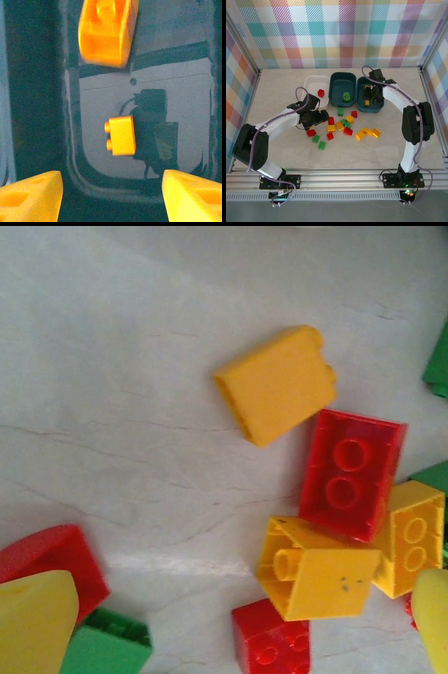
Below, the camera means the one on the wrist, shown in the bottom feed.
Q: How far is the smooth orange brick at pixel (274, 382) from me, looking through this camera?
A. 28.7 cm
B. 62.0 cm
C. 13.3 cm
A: C
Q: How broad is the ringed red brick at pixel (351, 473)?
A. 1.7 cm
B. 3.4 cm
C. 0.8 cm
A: B
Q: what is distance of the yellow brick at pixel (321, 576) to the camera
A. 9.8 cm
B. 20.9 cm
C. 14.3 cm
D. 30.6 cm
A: C
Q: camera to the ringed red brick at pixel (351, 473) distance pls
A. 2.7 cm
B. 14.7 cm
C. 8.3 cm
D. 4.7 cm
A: B
